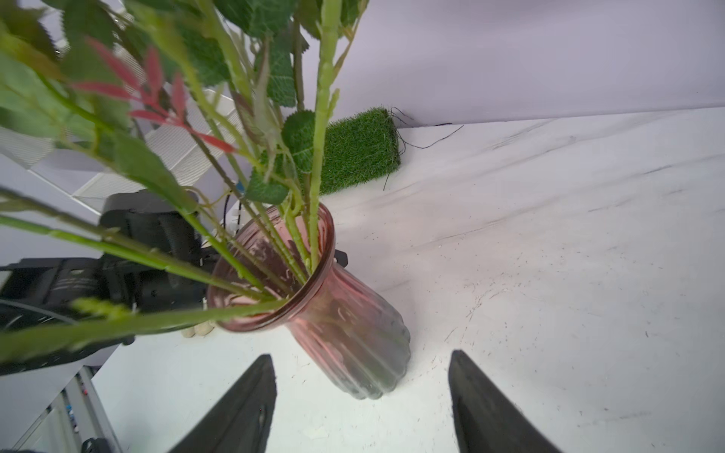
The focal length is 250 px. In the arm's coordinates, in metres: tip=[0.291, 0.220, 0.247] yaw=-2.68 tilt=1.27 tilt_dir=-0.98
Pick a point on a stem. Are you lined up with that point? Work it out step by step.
Stem: at (318, 156)
Where the gripper would land if lowered vertically: (448, 444)
Offset right in the image ≈ -0.010 m
Offset up in the image ≈ 0.090 m
Image right, in the arm's axes = (cos(yaw), sin(yaw)) = (cos(-2.68), sin(-2.68)) = (-0.895, -0.445)
Image up, in the arm's axes = (-sin(yaw), cos(yaw)) = (0.445, -0.895)
Move = offset right · image right + offset up · image up = -0.010 · (-0.895, -0.445) + 0.090 · (0.445, -0.895) = (0.049, -0.076) m
New position = tip + move = (0.291, 0.220) + (0.049, -0.076) = (0.340, 0.144) m
Distance to move = √(0.049² + (-0.076)²) = 0.090 m
Lined up (within 0.02 m)? 0.090 ≥ 0.02, so no
